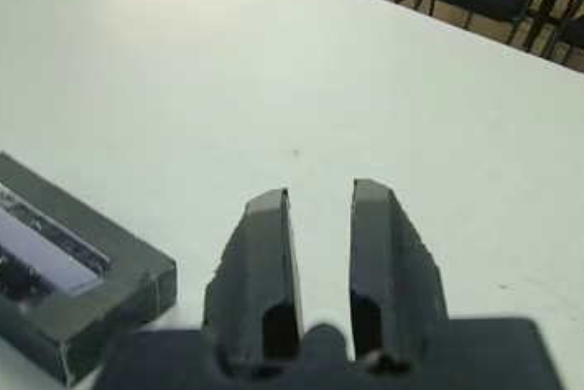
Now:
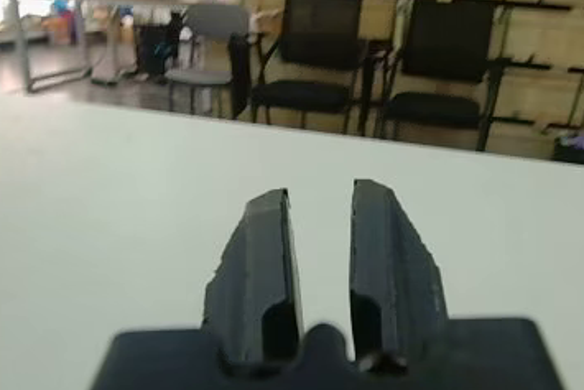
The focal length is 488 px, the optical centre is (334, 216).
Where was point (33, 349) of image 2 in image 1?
[153, 138]
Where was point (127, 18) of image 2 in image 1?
out of view
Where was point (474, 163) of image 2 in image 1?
out of view
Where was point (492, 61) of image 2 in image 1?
out of view
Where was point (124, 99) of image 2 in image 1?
out of view
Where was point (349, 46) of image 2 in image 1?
out of view
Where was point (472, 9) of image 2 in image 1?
out of view
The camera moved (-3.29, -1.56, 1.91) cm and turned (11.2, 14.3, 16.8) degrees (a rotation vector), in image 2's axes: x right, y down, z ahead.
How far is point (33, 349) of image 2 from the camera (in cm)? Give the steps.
Match in image 1: (153, 138)
Lens distortion: small
With the camera's turn undone = (153, 138) rotated by (-11.2, -14.3, -16.8) degrees = (-4, 312)
Shift in x = -4 - 33 = -37 px
Pixels from centre = -4 - 334 = -338 px
Depth = (focal length × move right - pixels from centre × move ahead) / shift = (488 × (-3.29) - (-338) × 1.91) / (-37) = (-1605.52 - (-645.58)) / (-37) = -959.94 / (-37) = 25.9 cm
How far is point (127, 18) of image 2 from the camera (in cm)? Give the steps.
Match in image 1: out of view, so can't triangulate
Depth ≈ 371.9 cm
